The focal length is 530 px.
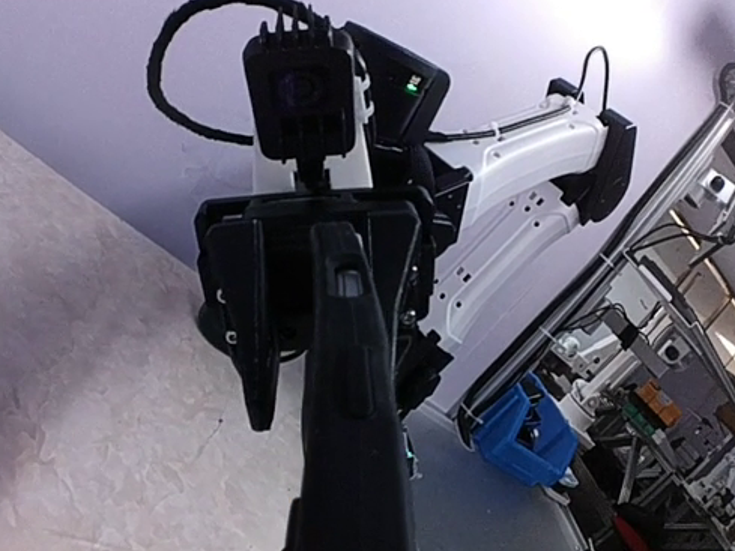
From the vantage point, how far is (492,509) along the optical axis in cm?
65.1

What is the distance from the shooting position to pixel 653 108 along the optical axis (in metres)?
0.69

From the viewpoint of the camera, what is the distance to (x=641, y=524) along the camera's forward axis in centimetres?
247.7

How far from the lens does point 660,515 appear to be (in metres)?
2.80

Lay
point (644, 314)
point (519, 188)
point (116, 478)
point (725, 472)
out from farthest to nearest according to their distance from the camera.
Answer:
1. point (725, 472)
2. point (644, 314)
3. point (519, 188)
4. point (116, 478)

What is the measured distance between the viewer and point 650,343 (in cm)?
80.2

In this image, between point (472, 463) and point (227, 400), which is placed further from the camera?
point (472, 463)

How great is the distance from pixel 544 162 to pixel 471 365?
464 mm

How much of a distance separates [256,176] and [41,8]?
626 millimetres

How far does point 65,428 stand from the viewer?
0.30 metres

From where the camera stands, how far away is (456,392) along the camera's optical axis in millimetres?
831

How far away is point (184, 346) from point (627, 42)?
70.8cm

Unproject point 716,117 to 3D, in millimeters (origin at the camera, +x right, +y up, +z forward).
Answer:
(552, 254, 693)

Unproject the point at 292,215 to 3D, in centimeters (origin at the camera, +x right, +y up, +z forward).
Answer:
(-2.9, 2.3, 20.3)

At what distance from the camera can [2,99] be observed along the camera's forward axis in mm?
608

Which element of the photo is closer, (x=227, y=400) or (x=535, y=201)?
(x=227, y=400)

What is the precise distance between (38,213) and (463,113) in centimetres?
53.2

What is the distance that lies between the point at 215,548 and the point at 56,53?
25.74 inches

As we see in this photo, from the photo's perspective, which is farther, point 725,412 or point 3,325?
point 725,412

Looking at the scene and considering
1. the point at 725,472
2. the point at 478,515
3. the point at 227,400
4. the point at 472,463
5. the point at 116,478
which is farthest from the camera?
the point at 725,472

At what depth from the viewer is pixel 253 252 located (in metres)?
0.19

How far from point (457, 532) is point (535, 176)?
1.272 ft

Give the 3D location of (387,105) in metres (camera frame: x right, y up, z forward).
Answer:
(0.011, 0.091, 0.277)
